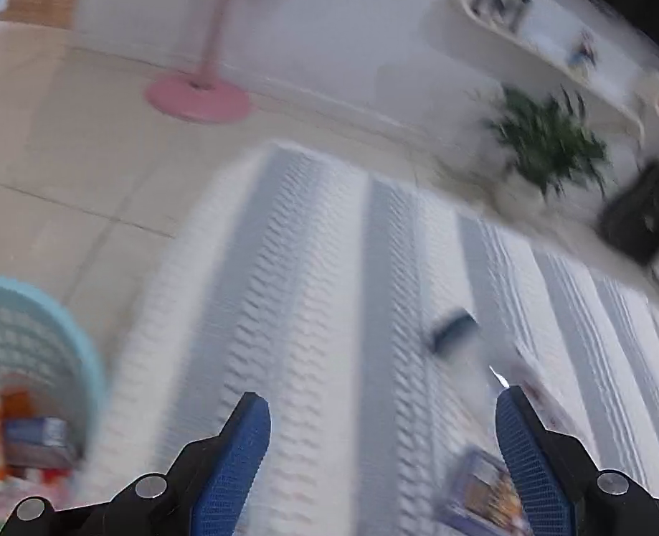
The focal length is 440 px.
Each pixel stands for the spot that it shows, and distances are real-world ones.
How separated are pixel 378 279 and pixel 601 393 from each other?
0.889 ft

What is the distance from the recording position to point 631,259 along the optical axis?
1883 millimetres

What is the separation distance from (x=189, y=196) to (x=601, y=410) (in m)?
0.968

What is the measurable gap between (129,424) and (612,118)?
2000 millimetres

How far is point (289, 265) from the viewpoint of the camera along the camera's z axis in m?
0.371

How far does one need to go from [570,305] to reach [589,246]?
5.133ft

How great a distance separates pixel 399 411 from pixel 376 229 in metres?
0.211

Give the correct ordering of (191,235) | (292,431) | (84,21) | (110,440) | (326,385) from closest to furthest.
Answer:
(110,440) → (292,431) → (326,385) → (191,235) → (84,21)

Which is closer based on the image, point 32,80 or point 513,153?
point 32,80

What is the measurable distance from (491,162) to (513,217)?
315 mm

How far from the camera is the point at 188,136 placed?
1.240 meters

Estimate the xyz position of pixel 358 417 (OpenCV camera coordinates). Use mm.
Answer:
(18, 100, 284)

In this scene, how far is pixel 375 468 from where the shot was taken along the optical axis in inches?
10.24

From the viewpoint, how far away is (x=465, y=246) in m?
0.501

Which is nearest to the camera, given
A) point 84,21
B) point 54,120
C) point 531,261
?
point 531,261

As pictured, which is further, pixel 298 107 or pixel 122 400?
pixel 298 107

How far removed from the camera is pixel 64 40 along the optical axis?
150.9 centimetres

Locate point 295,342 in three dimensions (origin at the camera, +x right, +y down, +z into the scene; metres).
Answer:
(-0.025, 0.053, 0.315)

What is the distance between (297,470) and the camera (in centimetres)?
24.3

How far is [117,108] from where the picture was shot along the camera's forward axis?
4.040 ft

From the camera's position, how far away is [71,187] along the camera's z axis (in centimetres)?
92.2

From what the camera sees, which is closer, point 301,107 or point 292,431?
point 292,431

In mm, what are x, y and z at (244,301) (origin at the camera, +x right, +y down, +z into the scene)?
(-64, 24, 326)
